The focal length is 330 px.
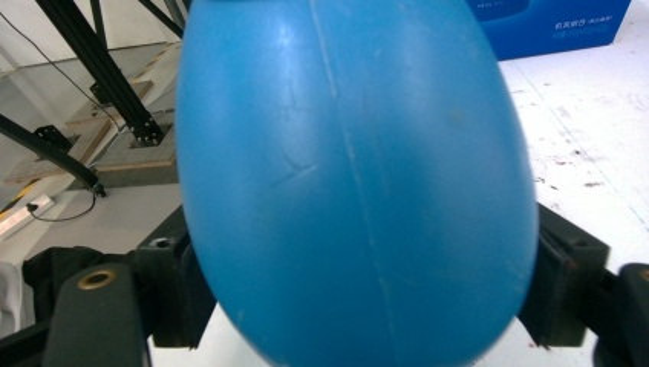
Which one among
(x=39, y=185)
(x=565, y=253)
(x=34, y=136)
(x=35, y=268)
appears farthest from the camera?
(x=39, y=185)

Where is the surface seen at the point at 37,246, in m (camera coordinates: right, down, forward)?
(-1.094, 0.245, 1.261)

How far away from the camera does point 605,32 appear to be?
0.316 meters

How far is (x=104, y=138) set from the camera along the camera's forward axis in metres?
1.764

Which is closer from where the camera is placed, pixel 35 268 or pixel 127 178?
pixel 35 268

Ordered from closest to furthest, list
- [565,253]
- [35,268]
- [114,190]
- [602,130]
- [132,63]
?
[565,253], [602,130], [35,268], [114,190], [132,63]

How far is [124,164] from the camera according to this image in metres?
1.503

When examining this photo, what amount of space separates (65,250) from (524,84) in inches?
20.64

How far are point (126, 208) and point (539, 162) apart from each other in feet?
4.733

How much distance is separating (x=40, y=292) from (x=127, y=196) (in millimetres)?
1166

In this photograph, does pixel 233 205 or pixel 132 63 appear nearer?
pixel 233 205

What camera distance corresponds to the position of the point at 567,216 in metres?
0.204

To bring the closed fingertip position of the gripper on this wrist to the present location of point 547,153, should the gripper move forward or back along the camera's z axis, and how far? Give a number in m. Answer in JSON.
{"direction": "forward", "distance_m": 0.130}

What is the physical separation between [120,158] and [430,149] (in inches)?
70.31

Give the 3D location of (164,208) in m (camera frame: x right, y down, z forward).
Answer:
(-0.615, 0.099, 1.279)

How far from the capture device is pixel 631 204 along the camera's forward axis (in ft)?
0.659

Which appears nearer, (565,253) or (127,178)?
(565,253)

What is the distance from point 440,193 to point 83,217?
64.06 inches

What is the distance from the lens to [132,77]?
7.541 feet

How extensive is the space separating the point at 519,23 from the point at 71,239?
5.033ft

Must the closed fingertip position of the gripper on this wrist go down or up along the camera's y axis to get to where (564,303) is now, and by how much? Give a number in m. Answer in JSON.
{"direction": "down", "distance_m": 0.018}

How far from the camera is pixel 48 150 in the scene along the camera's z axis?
3.981ft

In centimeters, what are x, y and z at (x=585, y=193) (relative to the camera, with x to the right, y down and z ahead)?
(16.8, 0.7, 21.2)

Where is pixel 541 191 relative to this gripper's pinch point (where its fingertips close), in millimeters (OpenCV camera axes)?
(136, -1, 108)

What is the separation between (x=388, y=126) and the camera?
0.044 meters

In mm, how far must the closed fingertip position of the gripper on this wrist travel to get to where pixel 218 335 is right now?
136

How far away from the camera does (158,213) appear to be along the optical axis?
1267 mm
